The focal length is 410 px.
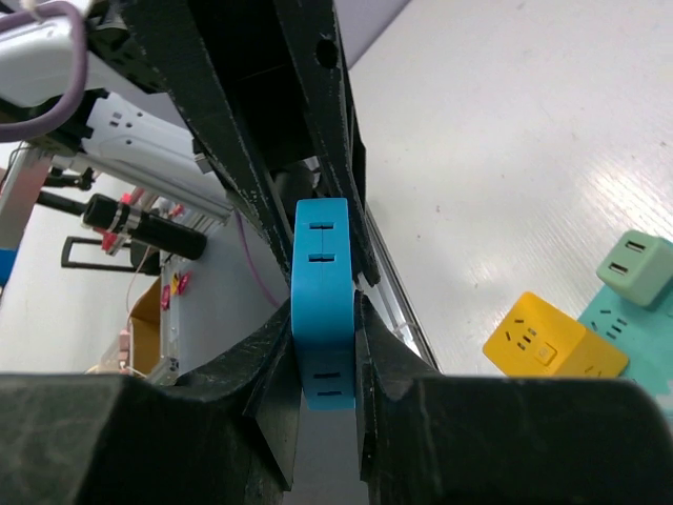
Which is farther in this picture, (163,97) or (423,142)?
(163,97)

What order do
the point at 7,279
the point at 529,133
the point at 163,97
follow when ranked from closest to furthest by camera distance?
the point at 529,133 → the point at 163,97 → the point at 7,279

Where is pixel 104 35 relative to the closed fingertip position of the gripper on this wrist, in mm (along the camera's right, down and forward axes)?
(-138, -146, 94)

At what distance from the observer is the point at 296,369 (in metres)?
0.081

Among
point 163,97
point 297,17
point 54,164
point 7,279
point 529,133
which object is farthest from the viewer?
point 7,279

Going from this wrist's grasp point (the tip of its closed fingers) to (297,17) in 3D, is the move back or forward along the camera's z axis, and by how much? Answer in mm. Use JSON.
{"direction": "back", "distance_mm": 19}

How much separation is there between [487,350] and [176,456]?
314mm

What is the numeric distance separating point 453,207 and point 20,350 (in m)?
2.225

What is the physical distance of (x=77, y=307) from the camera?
2091 millimetres

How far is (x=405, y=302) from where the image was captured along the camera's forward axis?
19.52 inches

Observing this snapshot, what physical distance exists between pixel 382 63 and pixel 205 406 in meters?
0.740

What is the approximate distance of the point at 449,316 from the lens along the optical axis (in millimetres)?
443

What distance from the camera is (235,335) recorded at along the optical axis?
0.724 m

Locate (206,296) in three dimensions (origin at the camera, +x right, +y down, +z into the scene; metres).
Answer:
(-0.285, 0.094, 0.849)

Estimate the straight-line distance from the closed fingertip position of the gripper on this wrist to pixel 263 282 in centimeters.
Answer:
58.2

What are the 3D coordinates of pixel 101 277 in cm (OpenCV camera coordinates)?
(-129.2, 14.2, 217.6)

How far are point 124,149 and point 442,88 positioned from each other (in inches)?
16.35

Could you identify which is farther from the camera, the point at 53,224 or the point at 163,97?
the point at 53,224

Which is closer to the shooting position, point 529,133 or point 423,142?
point 529,133

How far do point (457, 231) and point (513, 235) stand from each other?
0.218 feet

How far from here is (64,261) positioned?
173.6cm

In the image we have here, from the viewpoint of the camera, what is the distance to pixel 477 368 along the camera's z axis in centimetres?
40.1

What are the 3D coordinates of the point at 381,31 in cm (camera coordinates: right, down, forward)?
(6.4, -38.9, 72.9)

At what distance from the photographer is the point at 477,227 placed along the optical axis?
0.456 m

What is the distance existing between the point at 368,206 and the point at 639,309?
36.5cm

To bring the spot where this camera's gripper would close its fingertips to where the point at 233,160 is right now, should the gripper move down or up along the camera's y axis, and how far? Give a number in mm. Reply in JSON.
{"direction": "up", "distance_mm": 50}

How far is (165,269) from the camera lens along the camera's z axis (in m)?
1.042
